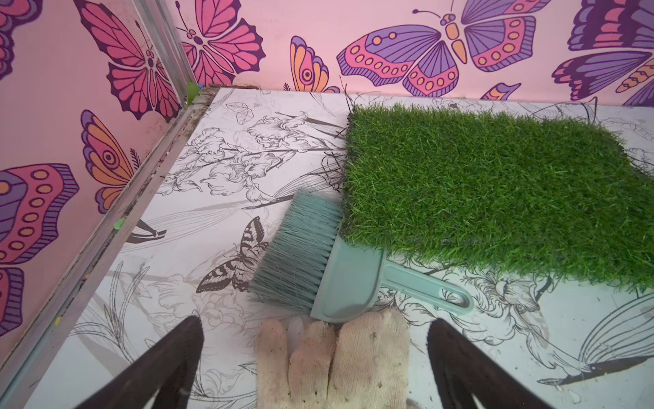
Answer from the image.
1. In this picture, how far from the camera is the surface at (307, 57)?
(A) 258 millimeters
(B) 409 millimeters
(B) 409 millimeters
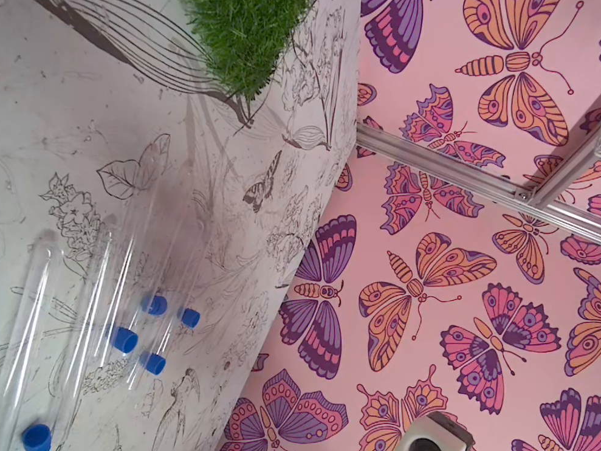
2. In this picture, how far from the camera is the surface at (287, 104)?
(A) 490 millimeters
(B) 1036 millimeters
(A) 490 millimeters
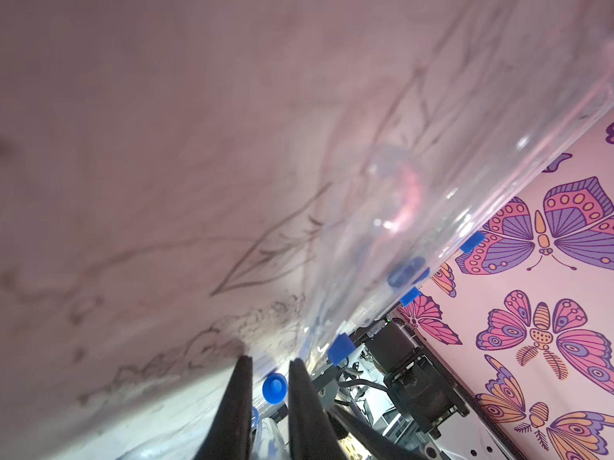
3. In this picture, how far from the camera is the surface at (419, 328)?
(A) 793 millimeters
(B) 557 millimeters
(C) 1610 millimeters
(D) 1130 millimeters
(A) 793 millimeters
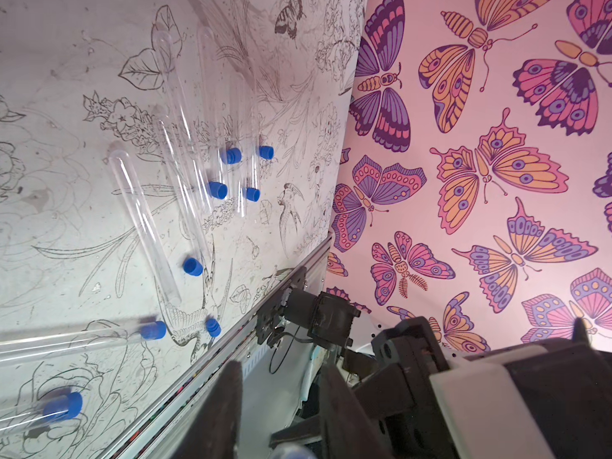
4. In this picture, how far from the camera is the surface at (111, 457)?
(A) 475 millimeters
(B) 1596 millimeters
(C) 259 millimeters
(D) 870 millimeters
(C) 259 millimeters
